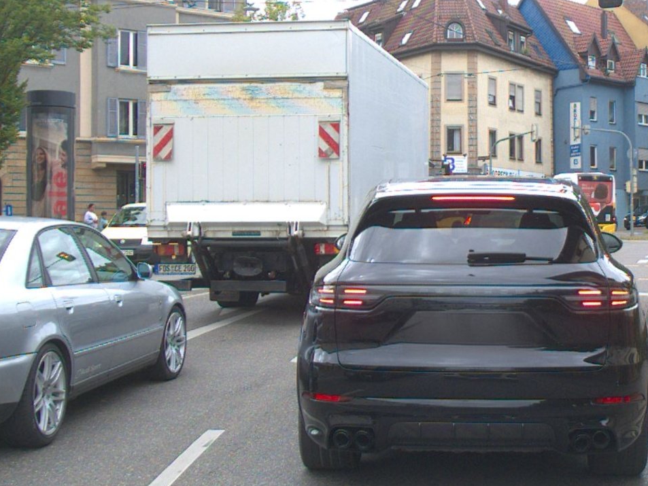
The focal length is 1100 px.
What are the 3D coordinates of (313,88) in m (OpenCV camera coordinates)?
(-0.13, -1.77, 13.24)

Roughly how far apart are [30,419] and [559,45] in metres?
74.2

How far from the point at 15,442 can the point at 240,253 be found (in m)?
7.44

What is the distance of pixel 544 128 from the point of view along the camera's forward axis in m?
76.4

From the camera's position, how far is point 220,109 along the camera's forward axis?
13522mm

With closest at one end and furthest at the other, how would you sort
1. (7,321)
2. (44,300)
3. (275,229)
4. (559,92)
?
(7,321), (44,300), (275,229), (559,92)

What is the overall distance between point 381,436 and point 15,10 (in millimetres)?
25206

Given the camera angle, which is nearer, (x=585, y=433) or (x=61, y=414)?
(x=585, y=433)

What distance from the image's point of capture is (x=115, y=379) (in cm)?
821

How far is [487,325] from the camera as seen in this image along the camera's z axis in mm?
5555

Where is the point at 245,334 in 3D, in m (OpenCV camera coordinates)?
(-0.89, 0.99, 12.87)

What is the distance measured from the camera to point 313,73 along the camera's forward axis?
13.3 m

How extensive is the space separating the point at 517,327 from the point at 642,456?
3.57 feet

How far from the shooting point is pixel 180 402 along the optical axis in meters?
8.64

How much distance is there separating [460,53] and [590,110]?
13.4 meters

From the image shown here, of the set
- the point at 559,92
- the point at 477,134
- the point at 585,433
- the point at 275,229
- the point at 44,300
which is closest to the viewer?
the point at 585,433

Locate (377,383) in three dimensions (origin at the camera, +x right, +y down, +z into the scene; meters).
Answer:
(0.28, 0.68, 5.65)

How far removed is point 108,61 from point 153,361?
153ft

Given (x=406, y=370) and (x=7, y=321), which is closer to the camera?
(x=406, y=370)

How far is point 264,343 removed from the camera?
12.2m

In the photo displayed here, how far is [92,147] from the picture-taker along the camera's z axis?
5448 centimetres

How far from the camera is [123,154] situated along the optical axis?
54.5 meters

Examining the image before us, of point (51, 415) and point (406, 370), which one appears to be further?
point (51, 415)
